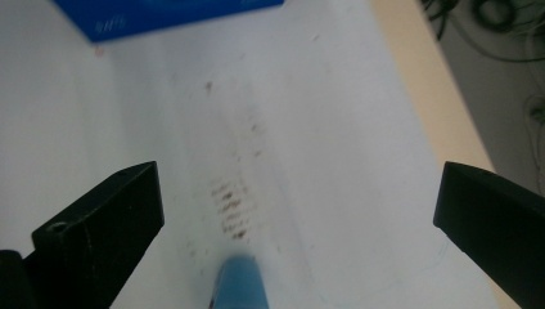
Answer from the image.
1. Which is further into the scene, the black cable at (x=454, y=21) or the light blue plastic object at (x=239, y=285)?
The black cable
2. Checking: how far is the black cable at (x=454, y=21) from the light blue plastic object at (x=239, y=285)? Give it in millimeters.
Roughly 1513 mm
